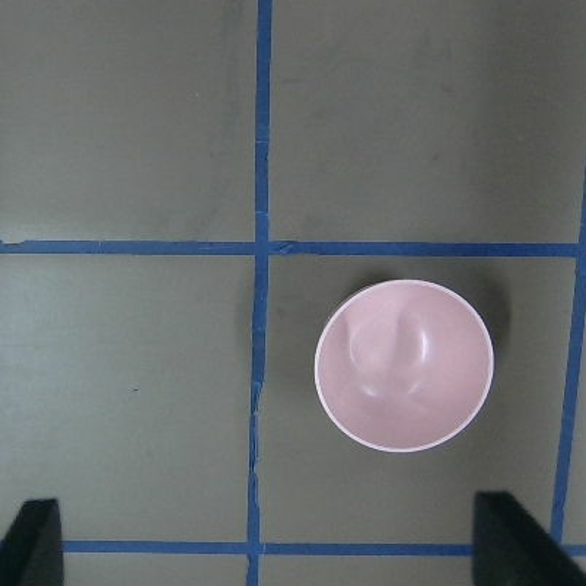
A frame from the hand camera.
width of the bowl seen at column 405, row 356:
5 in
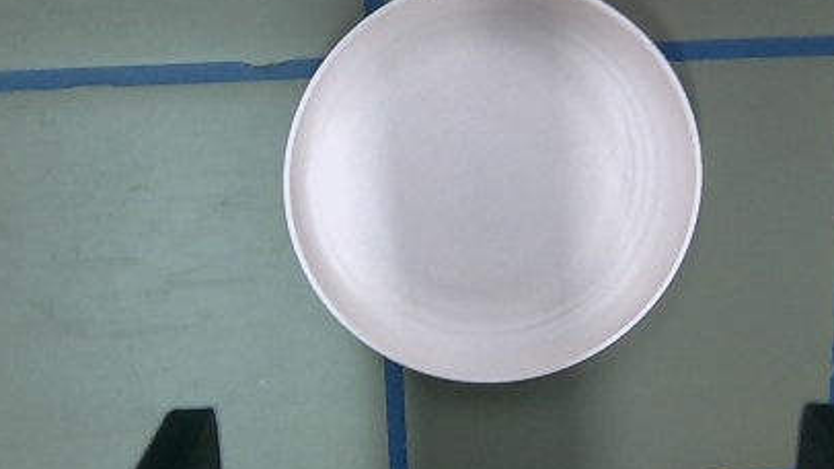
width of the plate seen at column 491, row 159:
8 in
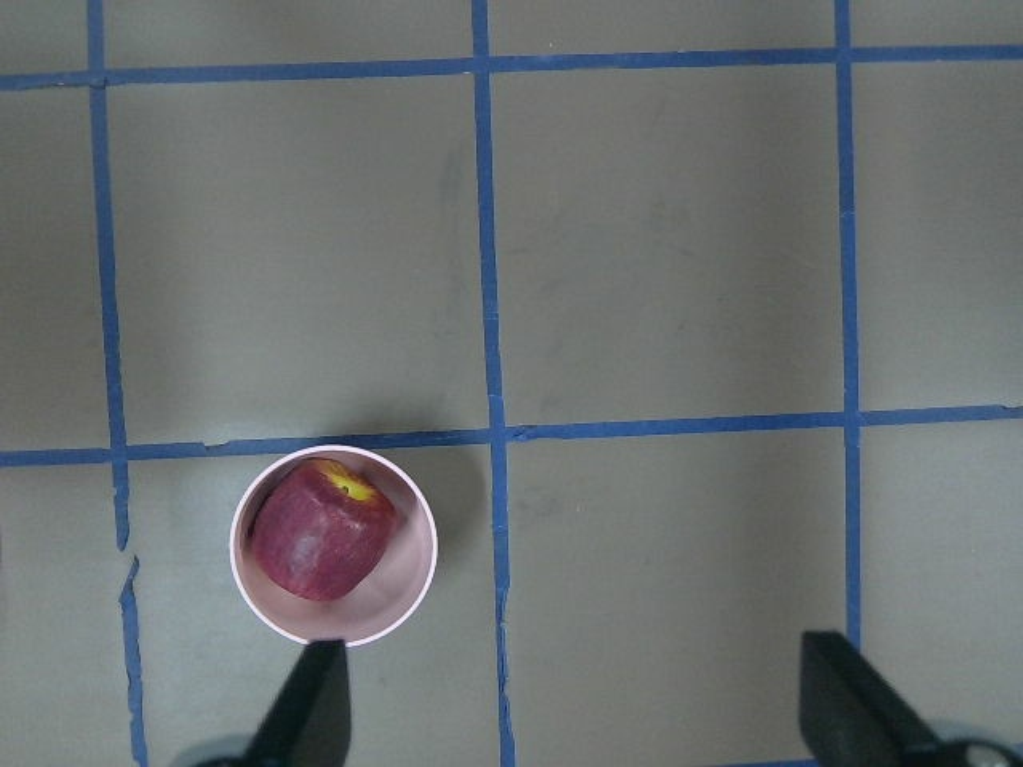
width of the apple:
3 in
